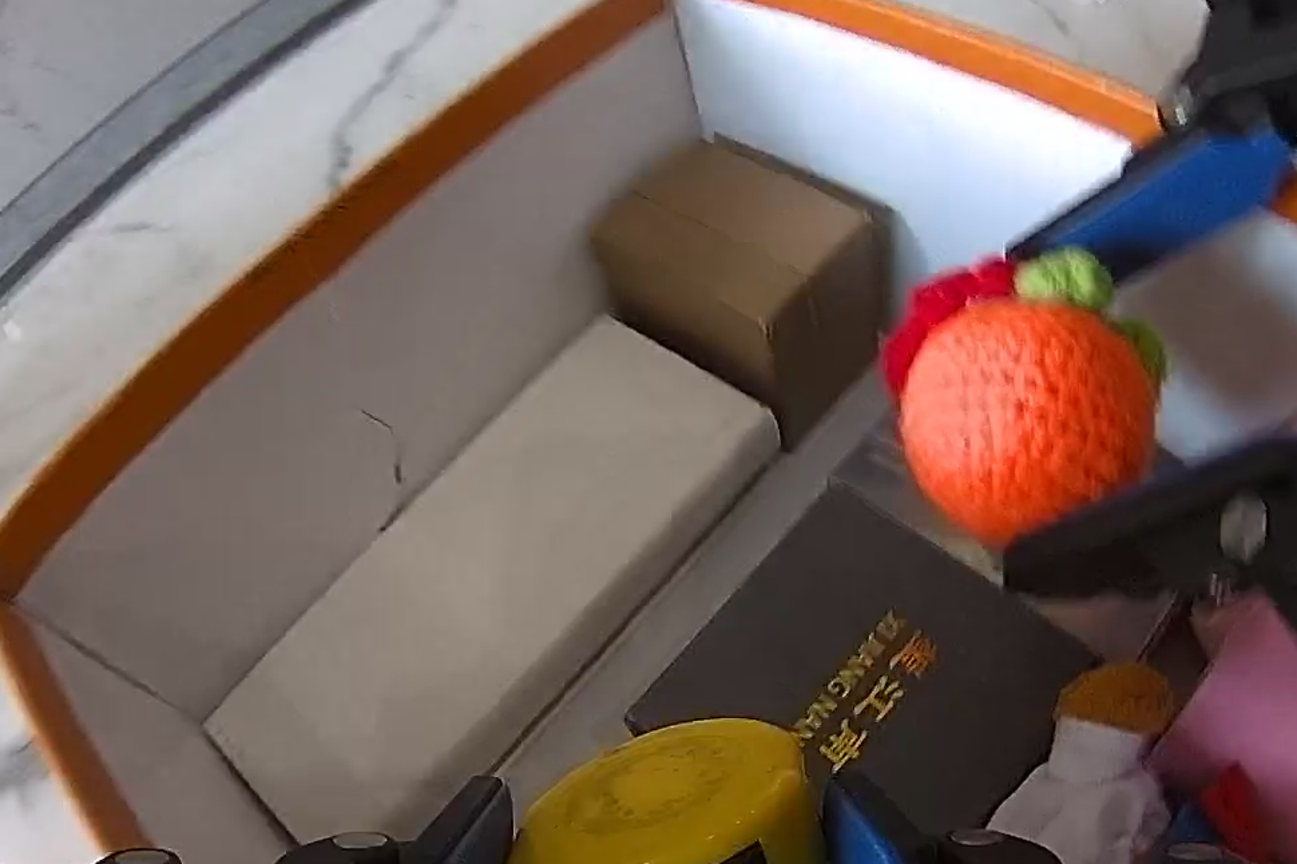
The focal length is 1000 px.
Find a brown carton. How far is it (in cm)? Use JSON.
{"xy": [740, 268], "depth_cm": 23.3}
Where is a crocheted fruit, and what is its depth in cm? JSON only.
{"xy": [1027, 415], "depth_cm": 13.6}
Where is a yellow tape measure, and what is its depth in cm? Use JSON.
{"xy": [659, 856], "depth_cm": 13.0}
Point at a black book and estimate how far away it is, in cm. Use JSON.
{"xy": [860, 656], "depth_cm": 20.6}
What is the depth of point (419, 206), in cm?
20.6
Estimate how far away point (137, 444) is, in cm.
18.4
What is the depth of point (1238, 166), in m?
0.13
